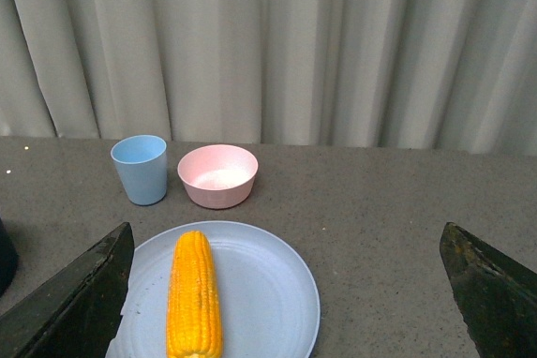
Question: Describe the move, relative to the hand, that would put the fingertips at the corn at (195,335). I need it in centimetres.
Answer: Should be 5.5 centimetres left, 23.3 centimetres down and 12.1 centimetres forward.

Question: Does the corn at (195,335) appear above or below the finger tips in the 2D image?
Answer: In the 2D image, the corn at (195,335) is below the finger tips.

